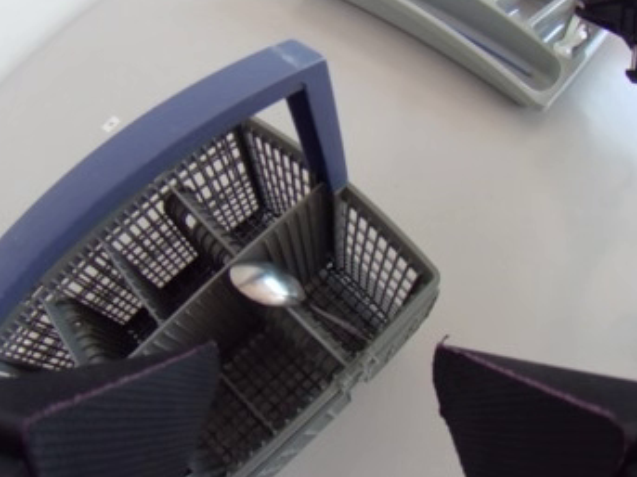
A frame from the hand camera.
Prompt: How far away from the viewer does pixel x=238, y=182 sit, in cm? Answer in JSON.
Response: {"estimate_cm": 27.7}

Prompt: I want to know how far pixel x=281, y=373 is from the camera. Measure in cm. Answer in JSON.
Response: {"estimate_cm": 27.7}

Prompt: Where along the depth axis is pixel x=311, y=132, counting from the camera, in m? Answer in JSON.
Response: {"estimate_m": 0.159}

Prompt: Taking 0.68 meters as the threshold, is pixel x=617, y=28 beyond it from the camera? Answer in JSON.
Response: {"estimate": false}

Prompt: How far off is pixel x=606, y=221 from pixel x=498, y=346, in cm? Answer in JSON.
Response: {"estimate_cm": 16.3}

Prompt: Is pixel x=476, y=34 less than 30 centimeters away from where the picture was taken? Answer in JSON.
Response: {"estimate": false}

